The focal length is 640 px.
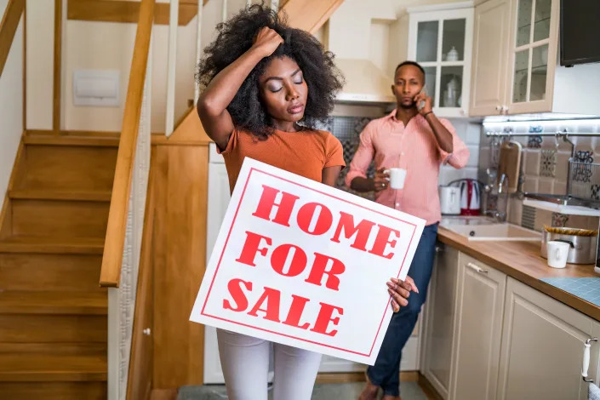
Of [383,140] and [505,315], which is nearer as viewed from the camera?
[505,315]

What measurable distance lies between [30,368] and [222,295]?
1403 millimetres

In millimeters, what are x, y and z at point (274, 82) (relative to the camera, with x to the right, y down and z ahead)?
(-60, -277, 1519)

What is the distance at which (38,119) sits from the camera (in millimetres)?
3803

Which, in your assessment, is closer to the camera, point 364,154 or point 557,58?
point 557,58

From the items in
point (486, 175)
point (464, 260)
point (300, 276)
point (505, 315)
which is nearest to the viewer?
point (300, 276)

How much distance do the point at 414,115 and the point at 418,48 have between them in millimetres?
512

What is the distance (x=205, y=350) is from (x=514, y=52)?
2.04 metres

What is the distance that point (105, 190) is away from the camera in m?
3.31

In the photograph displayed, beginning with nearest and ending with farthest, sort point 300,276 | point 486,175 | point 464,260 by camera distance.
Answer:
point 300,276, point 464,260, point 486,175

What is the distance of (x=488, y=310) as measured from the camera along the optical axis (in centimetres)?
251

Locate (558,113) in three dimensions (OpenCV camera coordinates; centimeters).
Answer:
(104, -35, 258)

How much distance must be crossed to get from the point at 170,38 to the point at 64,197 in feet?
3.03

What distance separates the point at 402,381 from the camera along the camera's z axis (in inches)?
134

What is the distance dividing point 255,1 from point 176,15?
0.46m

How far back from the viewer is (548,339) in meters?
2.03

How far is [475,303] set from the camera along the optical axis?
2.65 metres

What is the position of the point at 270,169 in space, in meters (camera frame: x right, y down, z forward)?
(-0.07, -0.07, 1.43)

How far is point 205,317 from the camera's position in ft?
4.72

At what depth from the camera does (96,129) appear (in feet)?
12.7

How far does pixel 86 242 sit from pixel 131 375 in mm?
766

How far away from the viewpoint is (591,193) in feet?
8.60

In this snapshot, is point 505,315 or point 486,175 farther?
point 486,175
